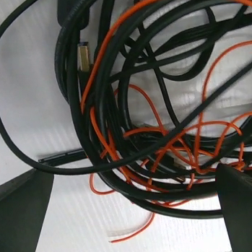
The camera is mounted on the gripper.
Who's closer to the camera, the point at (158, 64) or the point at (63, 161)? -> The point at (158, 64) is in front.
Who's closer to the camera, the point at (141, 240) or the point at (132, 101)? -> The point at (132, 101) is in front.
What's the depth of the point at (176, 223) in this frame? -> About 22.3 cm.
